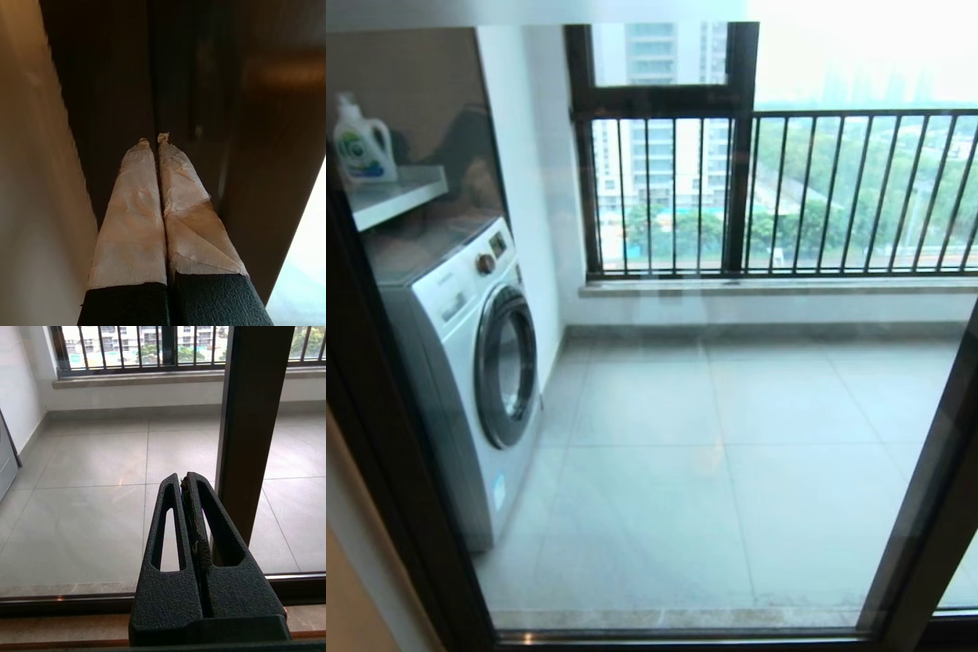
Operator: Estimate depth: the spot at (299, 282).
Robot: 45 inches.
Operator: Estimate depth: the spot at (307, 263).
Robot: 46 inches.
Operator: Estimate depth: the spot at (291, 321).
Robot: 42 inches.
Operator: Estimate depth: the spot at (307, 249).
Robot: 48 inches.
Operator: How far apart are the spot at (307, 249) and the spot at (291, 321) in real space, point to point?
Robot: 10 inches.
